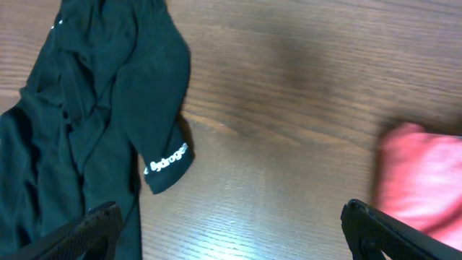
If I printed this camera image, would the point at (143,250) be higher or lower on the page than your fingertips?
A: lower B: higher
A
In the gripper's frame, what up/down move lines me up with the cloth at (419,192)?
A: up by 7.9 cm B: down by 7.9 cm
B
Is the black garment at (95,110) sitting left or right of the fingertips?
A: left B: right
A
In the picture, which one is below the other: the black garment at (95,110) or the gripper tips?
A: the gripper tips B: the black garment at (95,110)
A
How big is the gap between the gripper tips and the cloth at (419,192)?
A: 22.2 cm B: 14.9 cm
A
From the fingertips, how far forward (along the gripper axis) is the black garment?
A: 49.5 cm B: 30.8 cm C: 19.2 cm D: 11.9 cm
C
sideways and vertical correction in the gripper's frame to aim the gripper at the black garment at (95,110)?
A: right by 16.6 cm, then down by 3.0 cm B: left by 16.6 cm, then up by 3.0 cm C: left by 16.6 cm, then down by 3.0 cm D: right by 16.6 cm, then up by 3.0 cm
C
